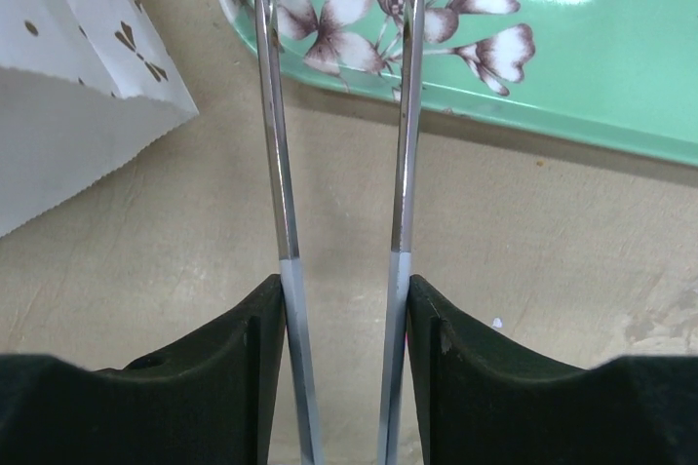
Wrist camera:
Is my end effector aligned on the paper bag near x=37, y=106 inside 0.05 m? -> no
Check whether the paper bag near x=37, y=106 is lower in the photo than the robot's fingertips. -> No.
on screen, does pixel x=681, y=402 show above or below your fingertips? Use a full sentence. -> In the photo, pixel x=681, y=402 is below the fingertips.
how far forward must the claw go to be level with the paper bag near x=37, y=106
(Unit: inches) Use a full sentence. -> The approach-axis offset between the TCP and the paper bag near x=37, y=106 is 2.4 in.
